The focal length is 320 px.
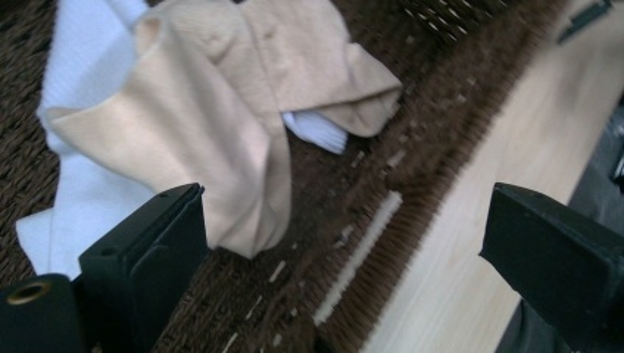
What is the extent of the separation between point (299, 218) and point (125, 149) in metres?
0.11

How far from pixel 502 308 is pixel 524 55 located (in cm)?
20.9

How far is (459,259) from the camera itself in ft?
0.84

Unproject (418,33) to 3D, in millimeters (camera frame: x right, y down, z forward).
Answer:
(87, -118, 260)

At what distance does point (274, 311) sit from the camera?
0.558 ft

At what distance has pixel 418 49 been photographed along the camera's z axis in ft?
0.85

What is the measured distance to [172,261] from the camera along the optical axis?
0.246 feet

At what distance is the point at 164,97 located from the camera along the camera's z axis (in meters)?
0.15

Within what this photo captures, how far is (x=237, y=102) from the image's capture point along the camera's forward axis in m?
0.18

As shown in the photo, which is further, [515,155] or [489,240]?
[515,155]

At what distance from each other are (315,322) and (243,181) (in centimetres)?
7.8

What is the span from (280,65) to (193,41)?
0.06 m

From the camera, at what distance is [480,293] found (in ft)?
0.84

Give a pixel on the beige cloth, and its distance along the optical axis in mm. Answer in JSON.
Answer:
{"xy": [222, 111], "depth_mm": 171}

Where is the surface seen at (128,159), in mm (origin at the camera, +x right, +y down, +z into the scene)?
(-85, -8, 148)

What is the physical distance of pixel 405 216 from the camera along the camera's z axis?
0.444 ft

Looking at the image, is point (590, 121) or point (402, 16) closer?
point (402, 16)

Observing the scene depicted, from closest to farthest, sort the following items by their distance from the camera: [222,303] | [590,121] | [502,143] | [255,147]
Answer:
[255,147], [222,303], [502,143], [590,121]
